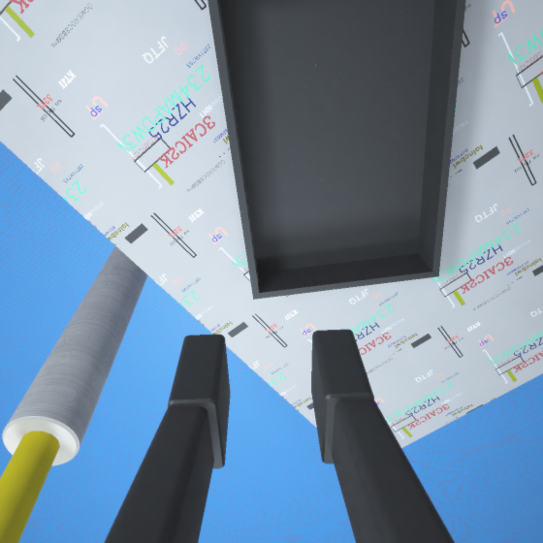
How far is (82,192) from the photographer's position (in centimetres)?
39.6

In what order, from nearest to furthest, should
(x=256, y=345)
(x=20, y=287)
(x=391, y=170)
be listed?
1. (x=391, y=170)
2. (x=256, y=345)
3. (x=20, y=287)

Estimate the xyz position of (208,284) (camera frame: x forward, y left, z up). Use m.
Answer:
(0.451, 0.066, -0.014)

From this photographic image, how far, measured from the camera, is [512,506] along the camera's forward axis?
2186mm

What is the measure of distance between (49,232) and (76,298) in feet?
0.803

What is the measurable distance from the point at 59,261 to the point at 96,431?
78.5cm

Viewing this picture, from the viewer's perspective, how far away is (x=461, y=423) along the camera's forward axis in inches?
73.15

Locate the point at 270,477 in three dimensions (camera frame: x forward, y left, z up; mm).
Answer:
(1959, 7, -947)

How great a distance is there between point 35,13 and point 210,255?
0.796 feet

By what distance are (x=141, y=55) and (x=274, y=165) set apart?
0.462 feet

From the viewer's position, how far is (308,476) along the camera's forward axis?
1973 mm

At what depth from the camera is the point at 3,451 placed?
177.5 centimetres

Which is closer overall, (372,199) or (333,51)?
(333,51)

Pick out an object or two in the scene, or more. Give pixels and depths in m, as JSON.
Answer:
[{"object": "tray", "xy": [339, 136], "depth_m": 0.382}]

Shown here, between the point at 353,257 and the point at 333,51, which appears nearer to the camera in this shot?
the point at 333,51

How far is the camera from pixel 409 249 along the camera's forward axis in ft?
1.449

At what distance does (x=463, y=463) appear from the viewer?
1.995 metres

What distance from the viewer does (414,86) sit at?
0.365 metres
